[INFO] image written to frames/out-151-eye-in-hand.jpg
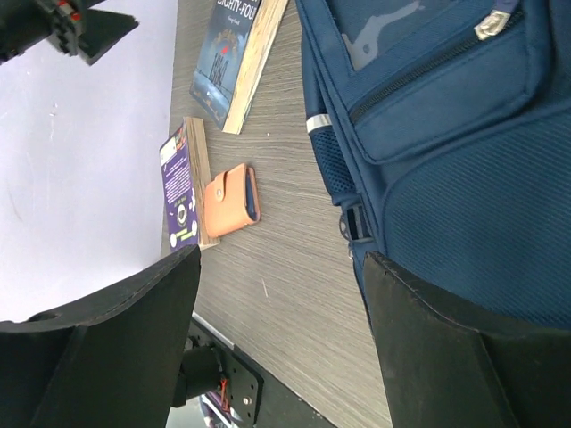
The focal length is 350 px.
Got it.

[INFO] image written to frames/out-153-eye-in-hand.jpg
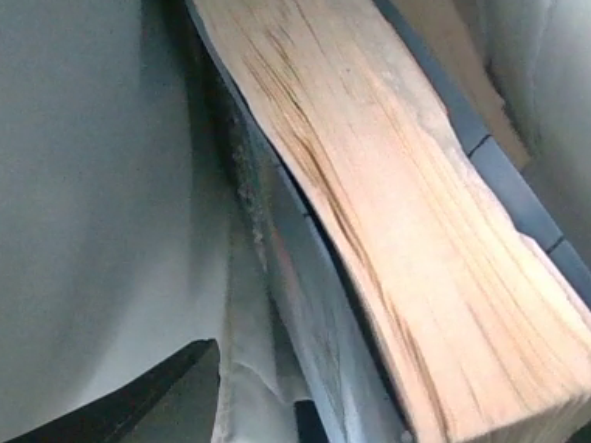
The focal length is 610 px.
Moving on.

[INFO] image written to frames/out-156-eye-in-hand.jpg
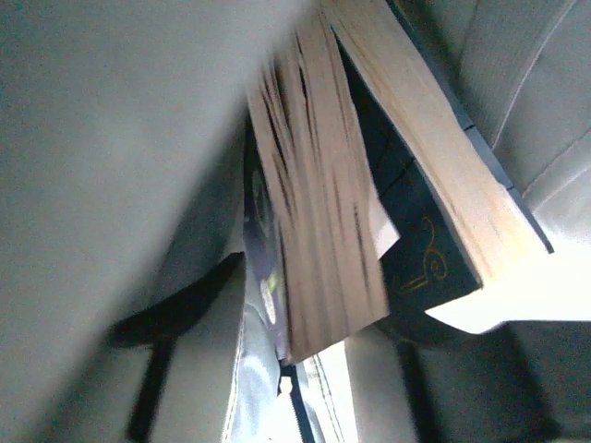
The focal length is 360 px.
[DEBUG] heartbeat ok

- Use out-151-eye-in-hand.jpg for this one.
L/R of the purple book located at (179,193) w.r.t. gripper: left
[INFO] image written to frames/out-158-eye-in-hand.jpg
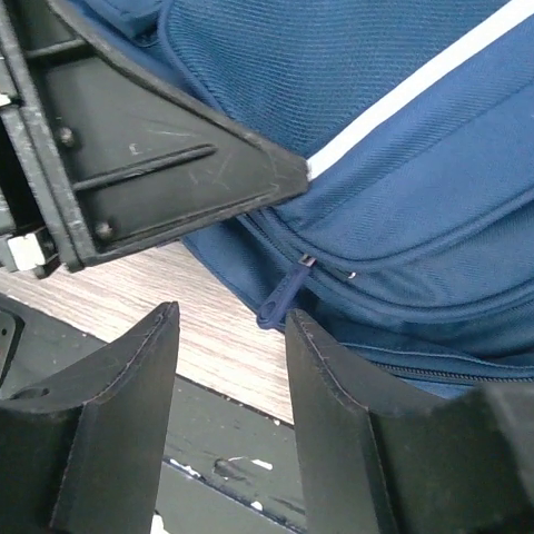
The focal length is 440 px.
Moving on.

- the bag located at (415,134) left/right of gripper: right
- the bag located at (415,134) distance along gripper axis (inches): 2.0
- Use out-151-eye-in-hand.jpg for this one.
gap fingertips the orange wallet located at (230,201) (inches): 12.2
